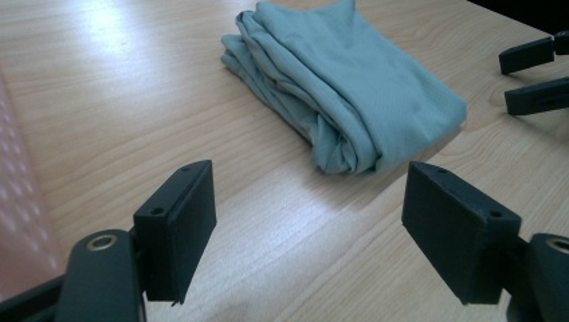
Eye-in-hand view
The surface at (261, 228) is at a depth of 6.3 in.
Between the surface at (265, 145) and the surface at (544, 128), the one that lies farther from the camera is the surface at (544, 128).
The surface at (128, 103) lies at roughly 8.5 in from the camera.
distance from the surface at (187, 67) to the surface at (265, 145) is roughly 4.5 in
